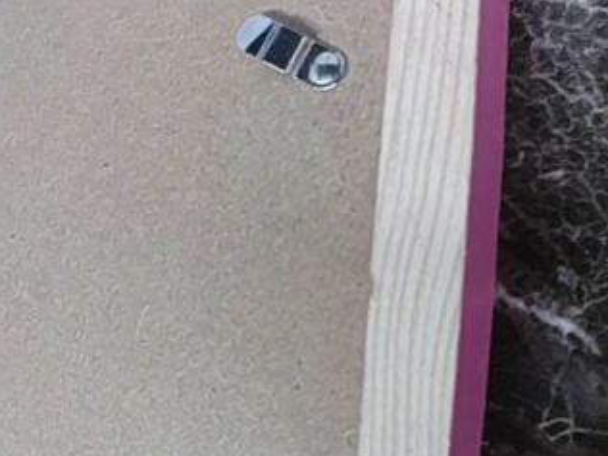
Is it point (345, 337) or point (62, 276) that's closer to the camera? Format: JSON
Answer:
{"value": "point (345, 337)"}
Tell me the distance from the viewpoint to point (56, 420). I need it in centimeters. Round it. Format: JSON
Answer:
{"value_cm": 15}
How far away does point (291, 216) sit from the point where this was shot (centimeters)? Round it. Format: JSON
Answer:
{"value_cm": 12}
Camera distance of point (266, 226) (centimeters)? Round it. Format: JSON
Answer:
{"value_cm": 12}
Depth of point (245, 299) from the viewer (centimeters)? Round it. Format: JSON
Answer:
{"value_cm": 12}
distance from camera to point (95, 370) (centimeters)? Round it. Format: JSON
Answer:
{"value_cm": 14}
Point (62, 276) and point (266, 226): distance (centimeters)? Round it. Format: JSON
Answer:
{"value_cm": 6}
